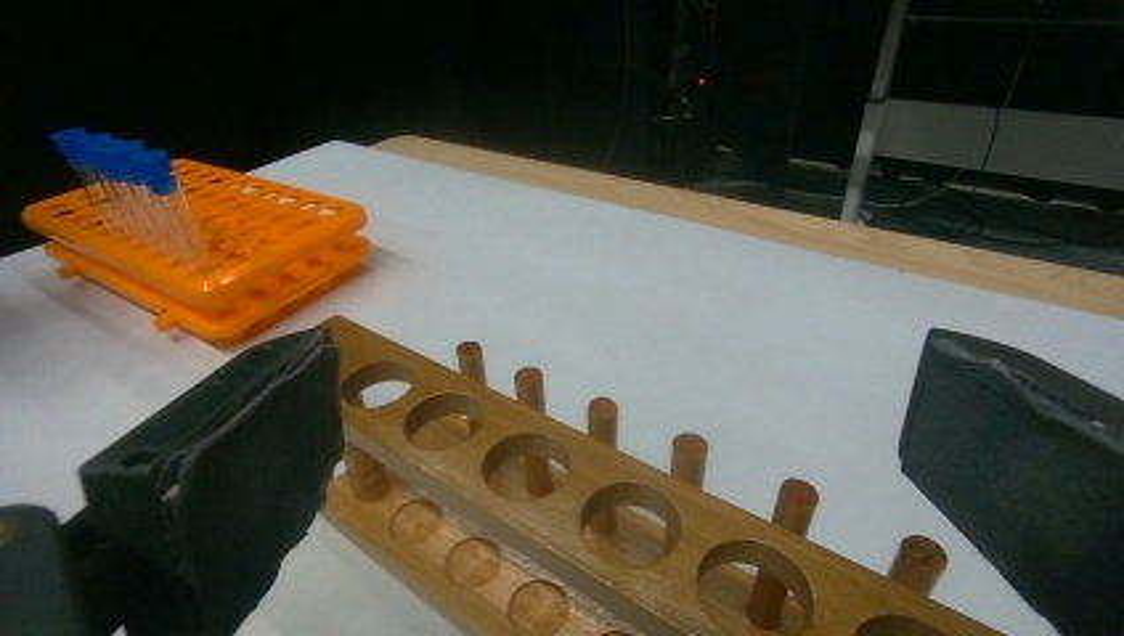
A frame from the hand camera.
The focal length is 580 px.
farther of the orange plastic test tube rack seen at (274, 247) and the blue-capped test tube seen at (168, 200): The orange plastic test tube rack
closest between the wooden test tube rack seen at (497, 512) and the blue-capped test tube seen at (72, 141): The wooden test tube rack
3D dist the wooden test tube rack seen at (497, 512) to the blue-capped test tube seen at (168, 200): 27 centimeters
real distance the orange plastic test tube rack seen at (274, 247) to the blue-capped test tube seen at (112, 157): 9 centimeters
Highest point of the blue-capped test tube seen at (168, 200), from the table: 11 centimeters
